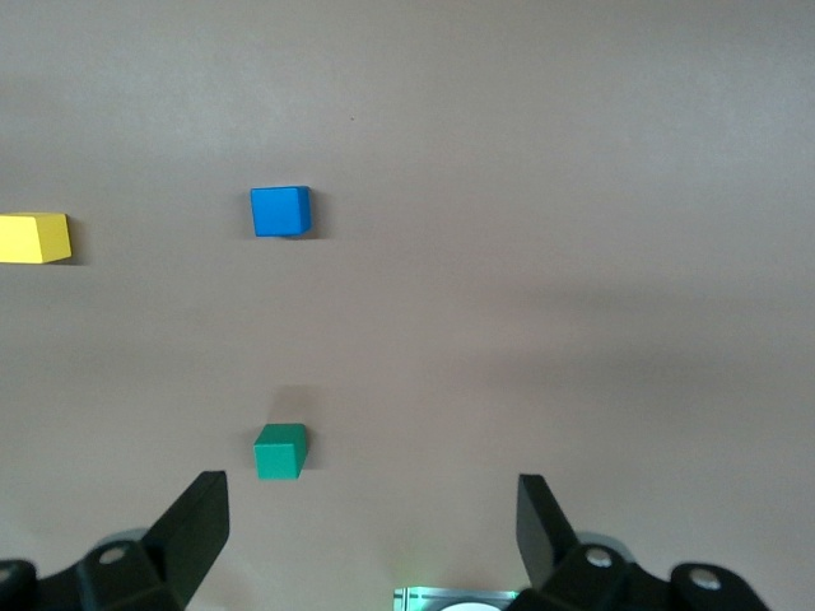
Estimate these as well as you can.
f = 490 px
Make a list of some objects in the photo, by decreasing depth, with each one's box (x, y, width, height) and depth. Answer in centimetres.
green cube: [253, 424, 54, 56], 58.5 cm
yellow cube: [0, 213, 71, 50], 51.6 cm
blue cube: [250, 186, 62, 51], 50.6 cm

